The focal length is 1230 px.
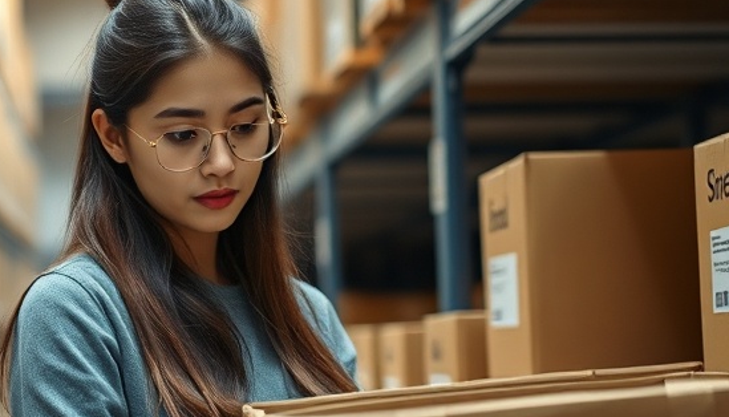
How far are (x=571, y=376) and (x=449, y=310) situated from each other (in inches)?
66.8

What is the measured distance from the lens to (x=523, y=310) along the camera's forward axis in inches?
85.1

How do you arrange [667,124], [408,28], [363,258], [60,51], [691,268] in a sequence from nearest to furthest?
1. [691,268]
2. [408,28]
3. [667,124]
4. [363,258]
5. [60,51]

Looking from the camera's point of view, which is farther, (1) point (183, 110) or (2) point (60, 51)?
(2) point (60, 51)

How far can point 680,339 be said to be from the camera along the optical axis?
2.14m

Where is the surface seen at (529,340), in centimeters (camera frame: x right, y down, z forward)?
(28, 23, 214)

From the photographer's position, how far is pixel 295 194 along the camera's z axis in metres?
6.73

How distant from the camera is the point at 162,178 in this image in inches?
67.9

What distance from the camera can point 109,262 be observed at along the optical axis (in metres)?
1.69

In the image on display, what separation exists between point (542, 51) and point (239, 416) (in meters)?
2.09

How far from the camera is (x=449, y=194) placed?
319cm

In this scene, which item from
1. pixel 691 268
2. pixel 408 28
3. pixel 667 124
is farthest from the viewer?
pixel 667 124

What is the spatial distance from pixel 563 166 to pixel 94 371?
38.0 inches

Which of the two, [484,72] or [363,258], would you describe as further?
[363,258]

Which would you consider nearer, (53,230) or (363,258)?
(363,258)

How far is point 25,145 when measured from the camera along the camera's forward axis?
42.3 ft

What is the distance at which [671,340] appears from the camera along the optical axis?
213 centimetres

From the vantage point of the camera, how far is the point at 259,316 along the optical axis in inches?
74.2

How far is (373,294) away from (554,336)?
4260 mm

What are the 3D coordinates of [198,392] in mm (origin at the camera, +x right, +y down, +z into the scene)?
(-219, 243, 1617)

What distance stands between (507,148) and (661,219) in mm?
3304

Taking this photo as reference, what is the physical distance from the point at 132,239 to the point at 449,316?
3.88ft

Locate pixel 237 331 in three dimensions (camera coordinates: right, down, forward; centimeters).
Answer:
(-19, 18, 181)
